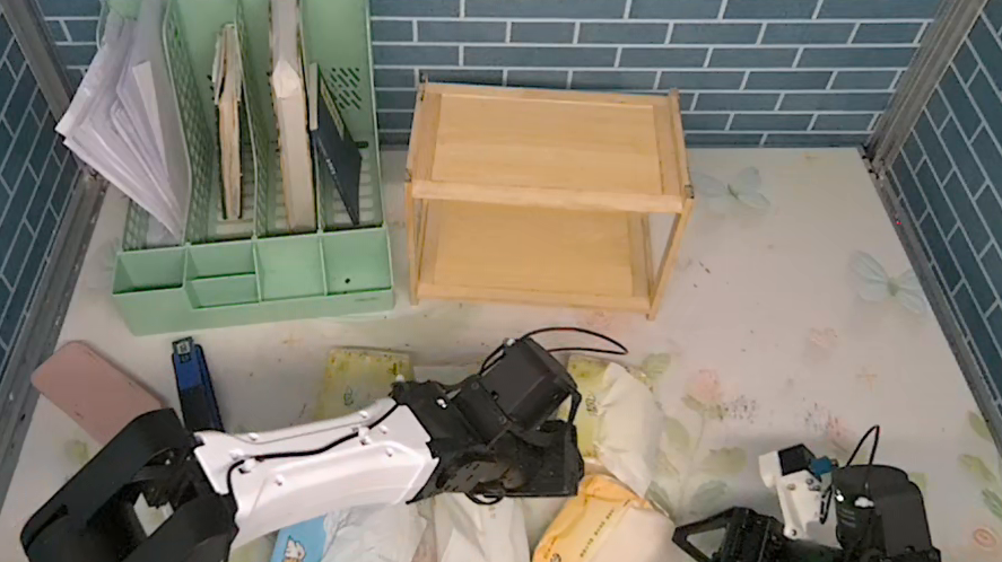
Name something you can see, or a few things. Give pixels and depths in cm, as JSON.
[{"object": "dark blue thin book", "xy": [340, 158], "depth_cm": 104.4}, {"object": "white paper sheet stack", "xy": [130, 115], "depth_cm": 90.3}, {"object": "thin brown-edged book", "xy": [229, 60], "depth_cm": 103.1}, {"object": "green plastic file organizer", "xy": [287, 194], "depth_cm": 106.0}]
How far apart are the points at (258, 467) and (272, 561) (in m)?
0.376
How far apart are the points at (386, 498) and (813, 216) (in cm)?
83.1
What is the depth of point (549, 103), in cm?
99.4
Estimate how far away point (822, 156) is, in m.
1.255
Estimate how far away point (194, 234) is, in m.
1.067
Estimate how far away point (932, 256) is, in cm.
117.6
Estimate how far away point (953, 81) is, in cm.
111.3
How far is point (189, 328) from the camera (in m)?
1.037
